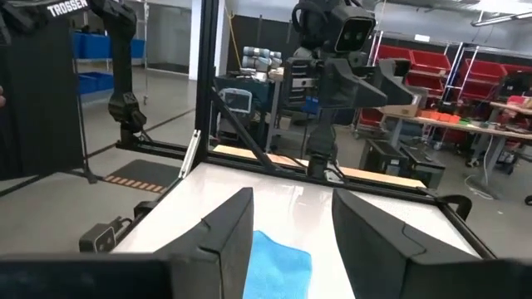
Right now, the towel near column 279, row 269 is 40.3 centimetres from the gripper tips.
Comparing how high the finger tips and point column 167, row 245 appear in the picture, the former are higher.
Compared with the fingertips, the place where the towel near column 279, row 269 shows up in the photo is lower.
